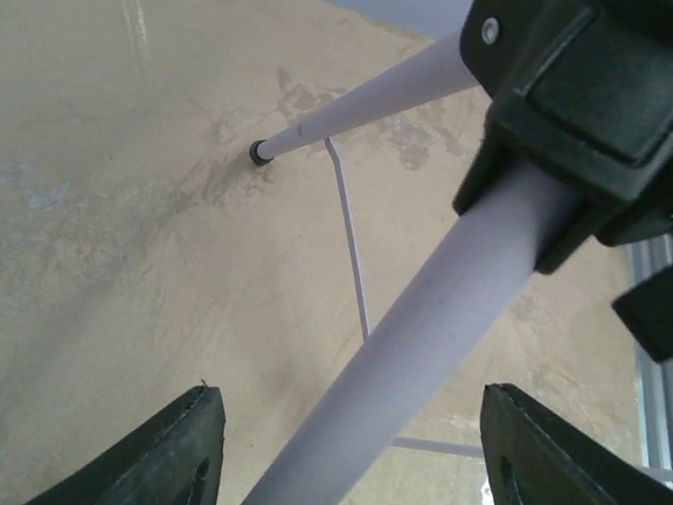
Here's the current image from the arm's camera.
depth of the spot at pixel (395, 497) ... 25.1 centimeters
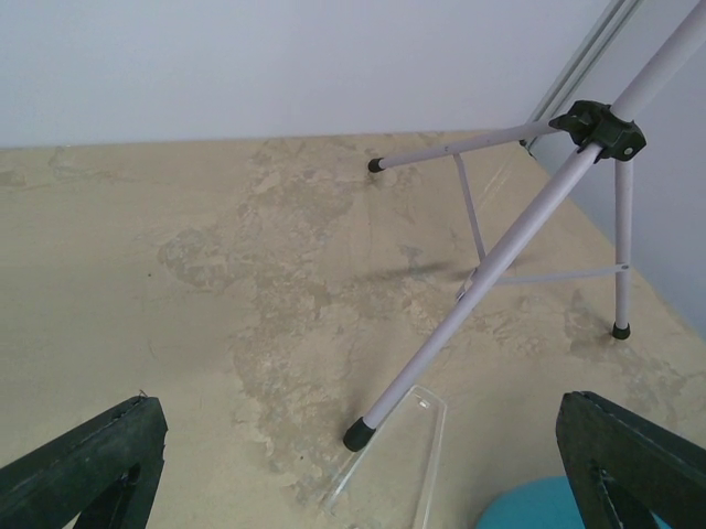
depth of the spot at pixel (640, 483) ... 6.8 centimeters
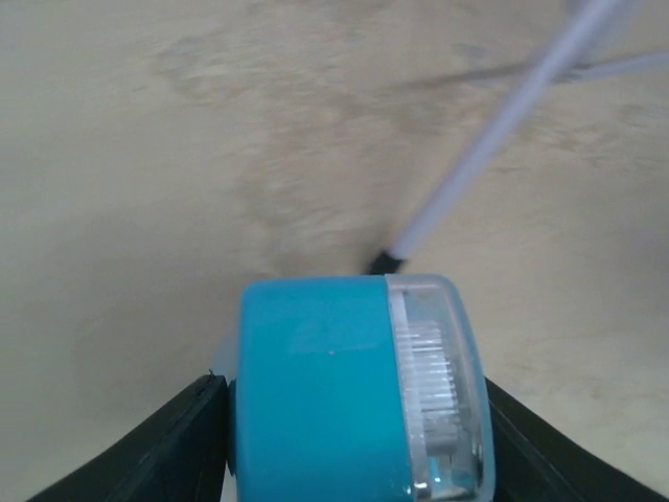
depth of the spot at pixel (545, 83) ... 20.5 centimeters
